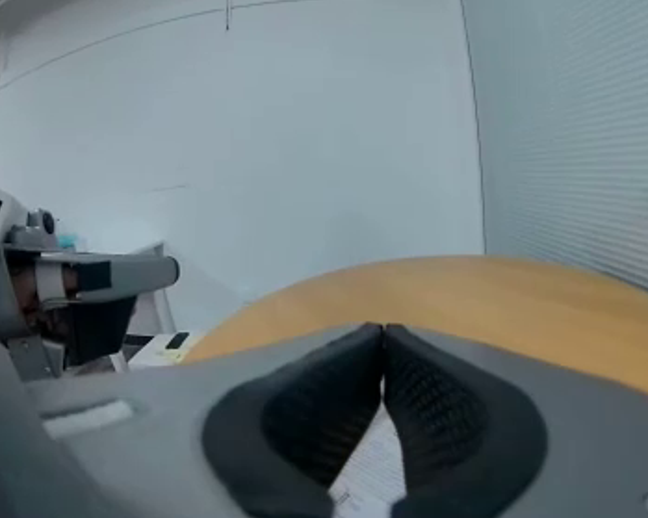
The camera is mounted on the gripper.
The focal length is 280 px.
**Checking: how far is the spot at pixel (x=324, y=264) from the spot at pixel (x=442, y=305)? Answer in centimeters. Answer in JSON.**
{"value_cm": 113.9}

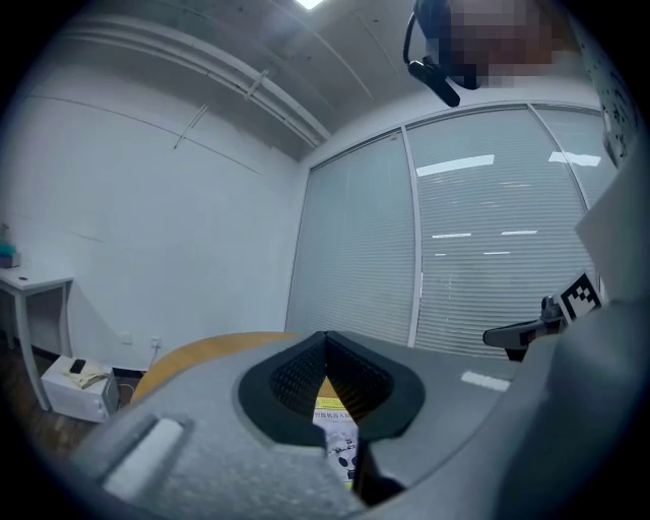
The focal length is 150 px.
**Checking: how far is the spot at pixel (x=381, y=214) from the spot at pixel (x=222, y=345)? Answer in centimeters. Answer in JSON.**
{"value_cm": 118.0}

